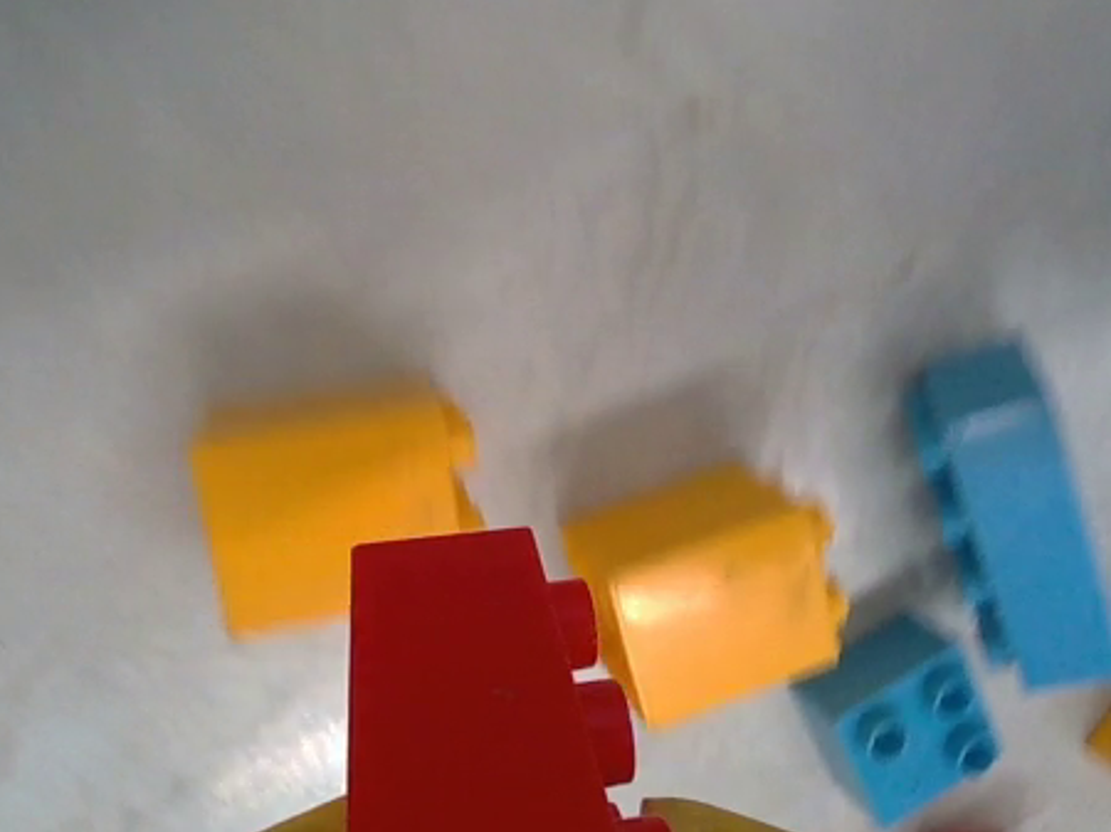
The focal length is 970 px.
If the long blue brick located at (1011, 514) stays put, which way does the glossy red lego located at (482, 759) go to reach it, right or left? Answer: Right
Given that the small blue brick located at (899, 722) won't move, must the glossy red lego located at (482, 759) go left or right to reach it? Answer: Right
If the robot picked up the glossy red lego located at (482, 759), which way would it have to carry it in the image to reach the long blue brick located at (1011, 514), down or up? Answer: Up
compared to the small blue brick located at (899, 722), is the glossy red lego located at (482, 759) closer to or farther from the camera? Answer: Closer
Considering only the vertical axis of the image, is the long blue brick located at (1011, 514) down or up from the small blue brick located at (899, 722)? Answer: Up
